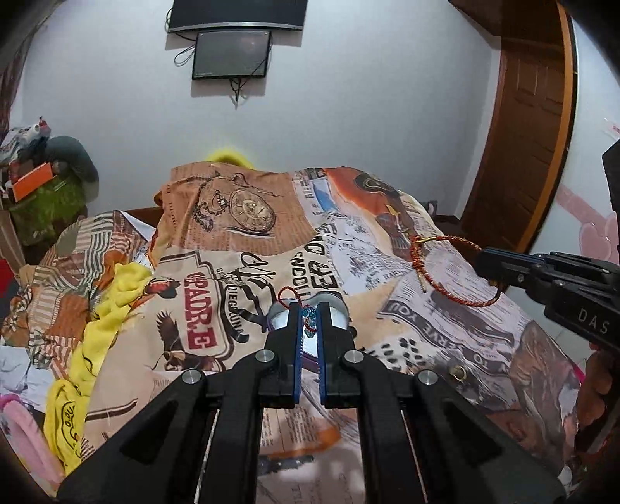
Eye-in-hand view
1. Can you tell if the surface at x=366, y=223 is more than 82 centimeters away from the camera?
No
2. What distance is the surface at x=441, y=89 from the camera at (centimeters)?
Roughly 125.1 centimeters
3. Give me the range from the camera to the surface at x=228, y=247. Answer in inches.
Roughly 18.8 inches
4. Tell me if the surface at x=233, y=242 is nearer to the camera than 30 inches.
Yes
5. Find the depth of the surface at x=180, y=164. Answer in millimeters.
Roughly 1160 millimeters
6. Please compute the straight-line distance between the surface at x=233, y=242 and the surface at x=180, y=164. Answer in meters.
Roughly 1.014 meters
